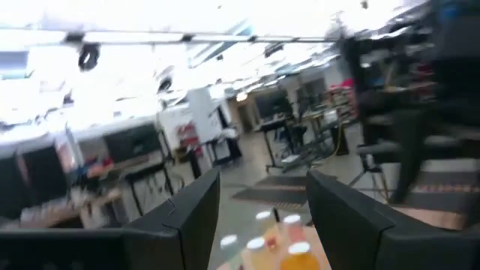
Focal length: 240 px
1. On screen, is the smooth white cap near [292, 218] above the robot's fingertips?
No.
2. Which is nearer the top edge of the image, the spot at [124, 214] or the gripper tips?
The gripper tips.
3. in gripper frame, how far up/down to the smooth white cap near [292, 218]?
18.9 centimeters down.
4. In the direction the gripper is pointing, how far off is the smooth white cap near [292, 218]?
About 21.1 centimeters.
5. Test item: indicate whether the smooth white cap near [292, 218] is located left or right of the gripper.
Right.
